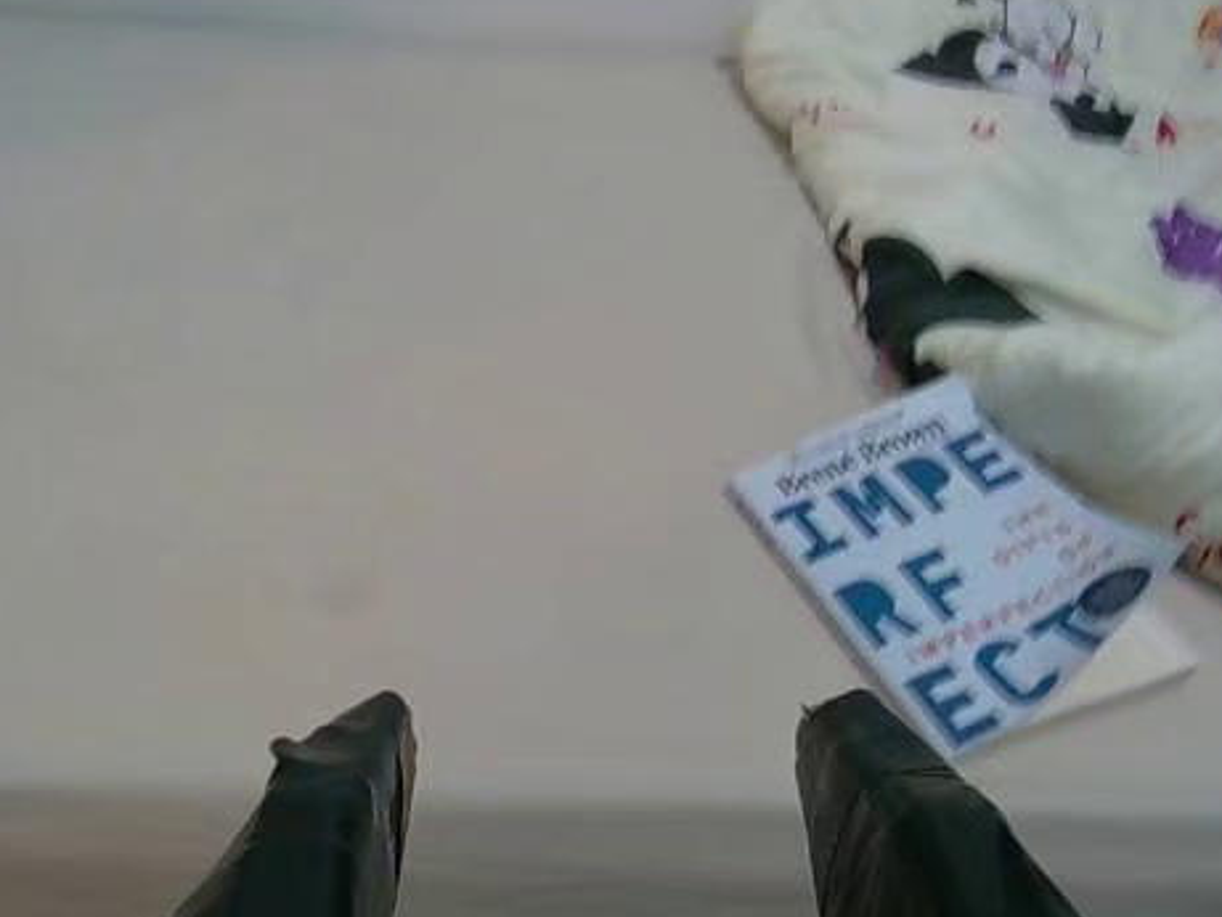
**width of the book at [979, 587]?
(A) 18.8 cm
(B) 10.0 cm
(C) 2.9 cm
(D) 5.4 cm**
(A)

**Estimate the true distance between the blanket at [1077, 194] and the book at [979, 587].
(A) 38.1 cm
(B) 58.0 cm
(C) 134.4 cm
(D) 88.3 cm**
(A)

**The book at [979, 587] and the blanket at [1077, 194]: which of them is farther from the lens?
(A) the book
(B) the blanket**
(B)

